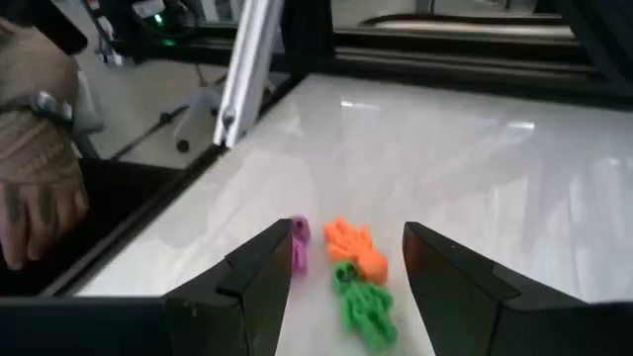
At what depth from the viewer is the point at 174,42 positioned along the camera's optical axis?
355 mm

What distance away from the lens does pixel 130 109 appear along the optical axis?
194.5cm

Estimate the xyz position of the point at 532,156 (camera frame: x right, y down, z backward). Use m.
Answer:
(0.123, -0.013, -0.183)

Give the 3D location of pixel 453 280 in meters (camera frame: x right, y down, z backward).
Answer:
(0.031, 0.023, -0.074)

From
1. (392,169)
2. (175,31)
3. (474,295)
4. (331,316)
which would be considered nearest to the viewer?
(474,295)

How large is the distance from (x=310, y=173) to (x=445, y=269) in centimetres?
13.2

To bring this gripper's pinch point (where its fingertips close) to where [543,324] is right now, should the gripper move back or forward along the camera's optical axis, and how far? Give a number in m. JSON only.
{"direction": "back", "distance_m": 0.061}

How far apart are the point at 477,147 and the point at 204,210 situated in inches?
6.67

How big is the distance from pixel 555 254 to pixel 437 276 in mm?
93

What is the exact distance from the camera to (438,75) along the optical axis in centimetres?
25.2

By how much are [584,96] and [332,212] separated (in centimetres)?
18.8

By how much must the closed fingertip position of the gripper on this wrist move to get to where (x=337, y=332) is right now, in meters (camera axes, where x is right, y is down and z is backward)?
(-0.003, 0.042, -0.018)

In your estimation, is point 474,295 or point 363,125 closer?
point 474,295

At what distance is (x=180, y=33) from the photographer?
36.2cm

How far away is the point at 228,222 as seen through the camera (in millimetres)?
179

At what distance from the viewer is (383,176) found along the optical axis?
7.50 inches

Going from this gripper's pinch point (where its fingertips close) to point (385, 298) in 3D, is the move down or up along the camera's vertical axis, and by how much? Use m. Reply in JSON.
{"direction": "down", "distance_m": 0.028}

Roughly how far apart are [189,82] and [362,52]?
2097 millimetres

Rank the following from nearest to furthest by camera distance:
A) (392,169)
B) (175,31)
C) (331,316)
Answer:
1. (331,316)
2. (392,169)
3. (175,31)

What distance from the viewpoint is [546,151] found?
0.18 meters

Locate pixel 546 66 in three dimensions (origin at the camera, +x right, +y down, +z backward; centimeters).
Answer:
(16.3, -8.1, -22.8)

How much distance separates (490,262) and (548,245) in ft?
0.30

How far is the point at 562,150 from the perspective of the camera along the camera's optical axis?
0.601 ft

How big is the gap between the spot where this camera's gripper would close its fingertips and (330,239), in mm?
45

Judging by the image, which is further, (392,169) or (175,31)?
(175,31)

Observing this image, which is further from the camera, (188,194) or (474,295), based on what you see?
(188,194)

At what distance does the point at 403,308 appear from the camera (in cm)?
13.4
